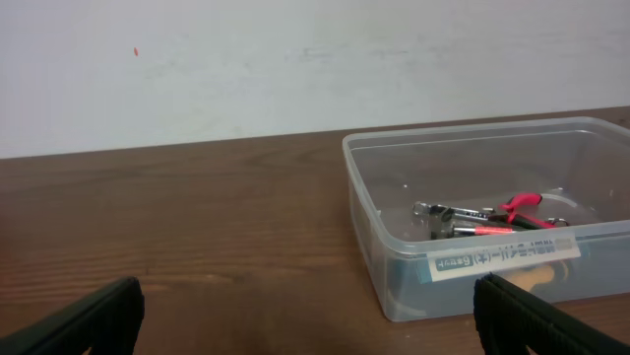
distance gripper fingertips→the container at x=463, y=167, in millimeters?
=> 354 millimeters
